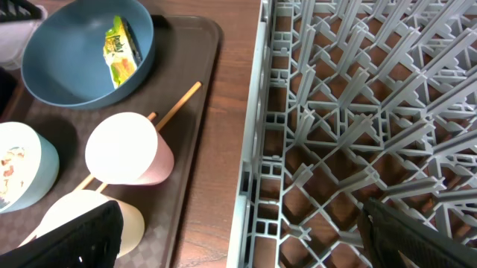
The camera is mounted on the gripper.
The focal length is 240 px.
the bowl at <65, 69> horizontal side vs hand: Left.
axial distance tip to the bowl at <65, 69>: 13 inches.
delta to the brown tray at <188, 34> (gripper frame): 3 inches to the left, 2 inches up, 14 inches forward.
